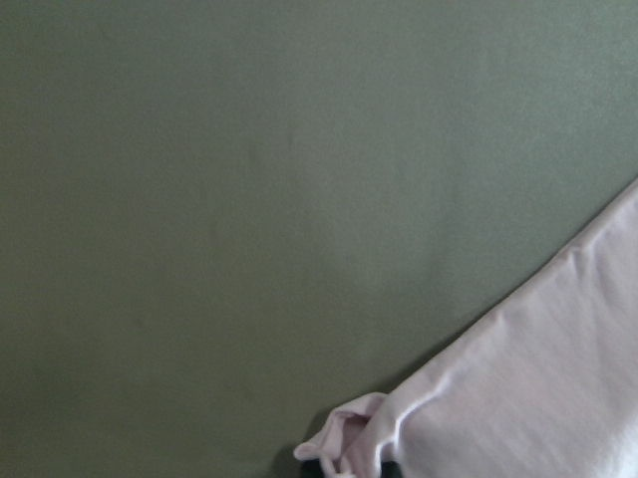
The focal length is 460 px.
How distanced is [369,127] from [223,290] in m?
0.07

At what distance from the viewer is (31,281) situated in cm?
15.2

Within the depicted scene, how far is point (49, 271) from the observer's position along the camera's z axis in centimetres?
15.3

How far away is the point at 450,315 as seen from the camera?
16.2 cm

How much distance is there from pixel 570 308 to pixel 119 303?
15.6cm

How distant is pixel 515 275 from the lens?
0.538ft

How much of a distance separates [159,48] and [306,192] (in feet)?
0.23

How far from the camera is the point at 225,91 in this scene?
0.16 m

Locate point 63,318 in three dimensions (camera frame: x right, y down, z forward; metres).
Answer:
(-0.085, 0.025, 0.153)

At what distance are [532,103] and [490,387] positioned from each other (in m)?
0.10

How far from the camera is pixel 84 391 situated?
0.15 metres

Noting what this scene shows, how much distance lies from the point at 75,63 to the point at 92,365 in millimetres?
101

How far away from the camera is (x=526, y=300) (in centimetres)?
16.3

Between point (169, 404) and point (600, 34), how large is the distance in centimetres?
19.9

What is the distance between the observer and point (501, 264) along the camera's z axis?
0.16 m

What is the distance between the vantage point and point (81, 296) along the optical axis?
15.3 cm

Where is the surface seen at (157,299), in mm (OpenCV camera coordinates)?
(-54, 19, 155)

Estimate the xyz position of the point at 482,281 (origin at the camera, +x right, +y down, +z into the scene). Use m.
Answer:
(0.057, 0.014, 0.163)
